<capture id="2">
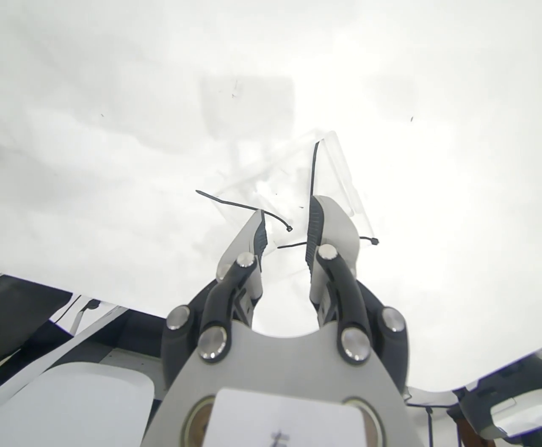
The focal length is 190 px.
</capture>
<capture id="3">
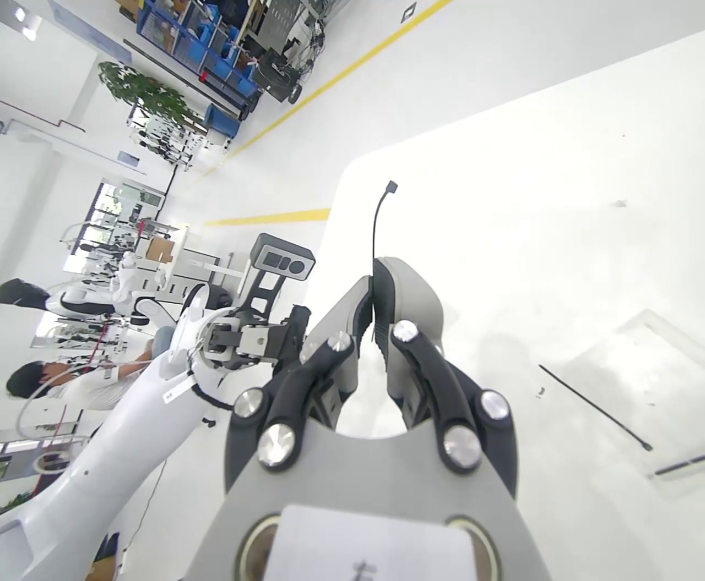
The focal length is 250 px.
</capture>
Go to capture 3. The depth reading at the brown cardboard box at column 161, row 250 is 94.9 inches.
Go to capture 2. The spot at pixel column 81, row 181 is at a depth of 6.5 inches.
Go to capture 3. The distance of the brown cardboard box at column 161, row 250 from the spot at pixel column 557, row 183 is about 123.5 inches.
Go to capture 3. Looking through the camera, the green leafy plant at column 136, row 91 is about 156.0 inches away.
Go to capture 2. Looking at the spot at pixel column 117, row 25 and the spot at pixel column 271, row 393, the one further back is the spot at pixel column 117, row 25.
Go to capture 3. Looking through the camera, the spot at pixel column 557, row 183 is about 11.7 inches away.
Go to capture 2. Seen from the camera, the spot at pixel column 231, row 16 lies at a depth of 4.8 inches.
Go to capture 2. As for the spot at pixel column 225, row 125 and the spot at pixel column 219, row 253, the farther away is the spot at pixel column 219, row 253.
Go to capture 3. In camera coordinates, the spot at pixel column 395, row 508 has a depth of 2.0 inches.
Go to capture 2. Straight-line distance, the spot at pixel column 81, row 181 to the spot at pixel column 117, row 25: 5.0 inches.
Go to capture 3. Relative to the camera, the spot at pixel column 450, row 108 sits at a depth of 55.8 inches.
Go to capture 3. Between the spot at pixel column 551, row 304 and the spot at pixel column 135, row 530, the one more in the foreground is the spot at pixel column 551, row 304.
